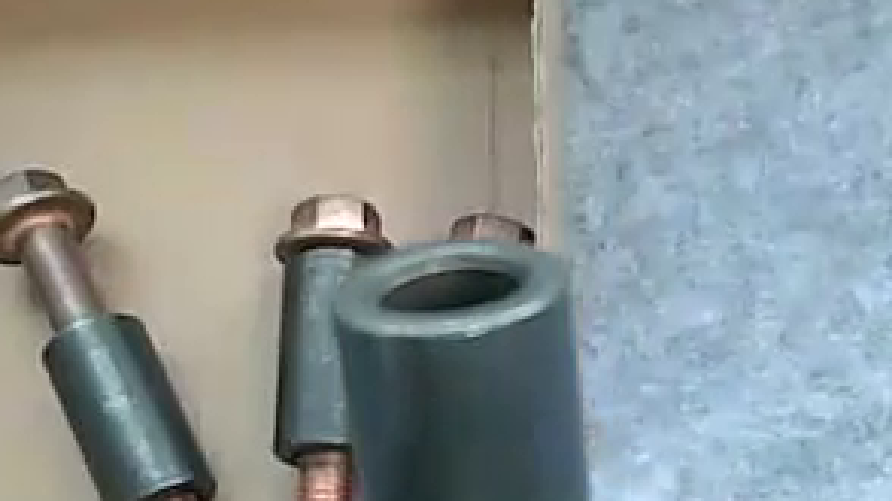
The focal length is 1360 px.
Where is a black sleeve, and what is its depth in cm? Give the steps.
Location: (459, 450)
Edge pixels: (357, 491), (583, 467)
Apparent size = √((583 − 357)² + (491 − 467)²) = 227 px
Physical size ≈ 1.8 cm
Distance from the camera = focal length × physical size / apparent size = 1360 × 1.8 / 227 = 10.8 cm
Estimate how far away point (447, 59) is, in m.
0.257
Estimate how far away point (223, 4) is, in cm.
26.5
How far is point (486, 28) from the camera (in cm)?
25.9
